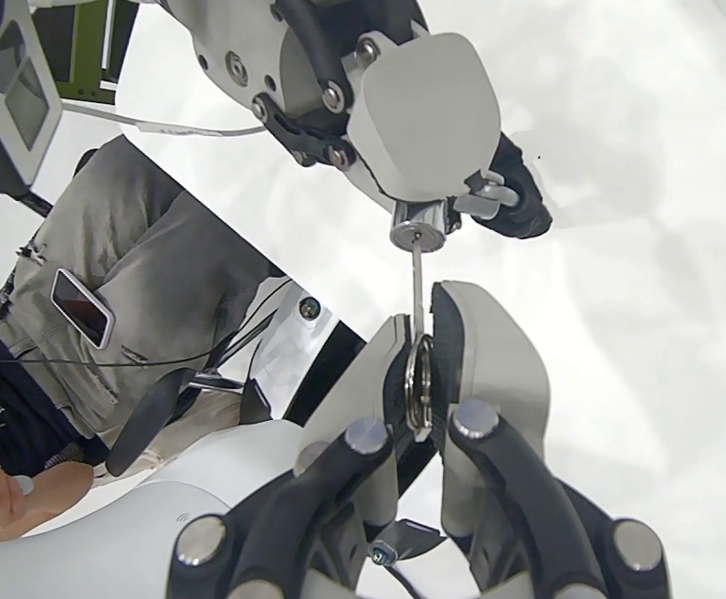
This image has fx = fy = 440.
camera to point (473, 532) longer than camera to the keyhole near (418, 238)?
nope
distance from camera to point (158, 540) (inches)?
14.4 in, roughly.
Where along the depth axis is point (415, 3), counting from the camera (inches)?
That's 5.3 in.
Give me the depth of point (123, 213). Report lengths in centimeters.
That's 79.5 cm.
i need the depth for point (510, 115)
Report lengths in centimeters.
Maybe 38.5 cm.
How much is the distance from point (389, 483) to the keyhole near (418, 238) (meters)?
They're about 0.078 m apart.
